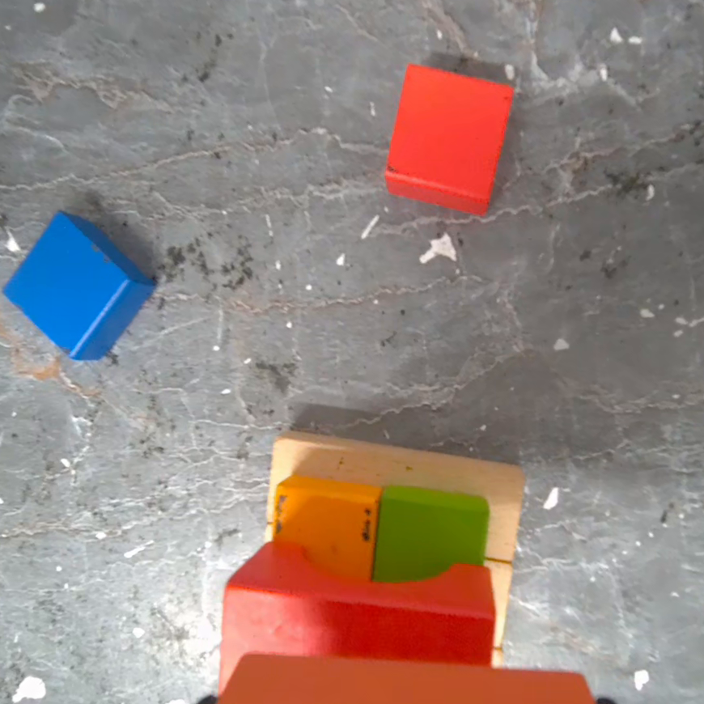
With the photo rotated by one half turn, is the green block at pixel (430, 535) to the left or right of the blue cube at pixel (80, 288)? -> left
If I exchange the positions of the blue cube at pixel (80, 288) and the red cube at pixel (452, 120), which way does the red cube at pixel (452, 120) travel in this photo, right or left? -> left
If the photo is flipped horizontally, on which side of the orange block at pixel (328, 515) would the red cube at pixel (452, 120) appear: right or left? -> left
